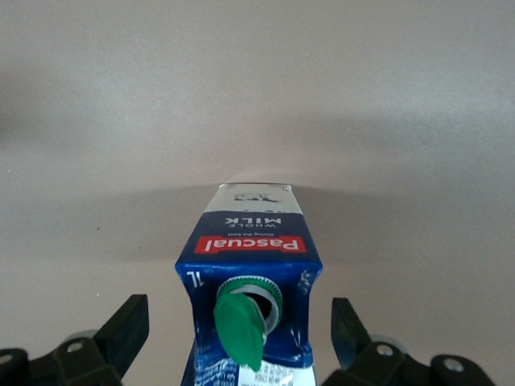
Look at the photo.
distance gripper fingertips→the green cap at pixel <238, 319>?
~3.4 cm

